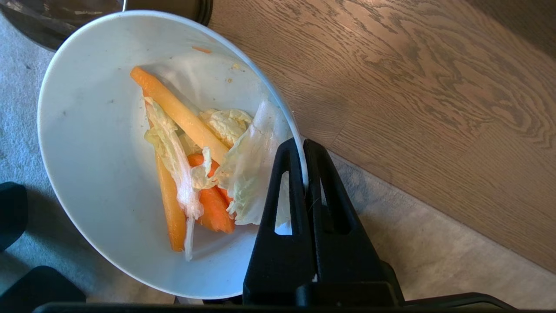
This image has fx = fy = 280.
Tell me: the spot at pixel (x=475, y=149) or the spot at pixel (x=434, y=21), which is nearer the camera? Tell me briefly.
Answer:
I'd say the spot at pixel (x=434, y=21).
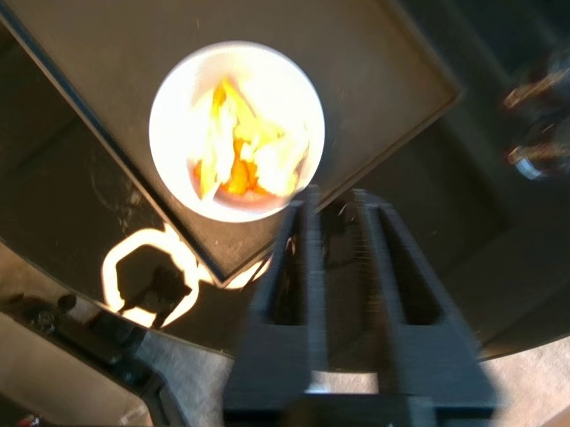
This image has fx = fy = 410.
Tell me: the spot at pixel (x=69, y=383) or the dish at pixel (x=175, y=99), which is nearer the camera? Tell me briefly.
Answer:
I'd say the dish at pixel (x=175, y=99).
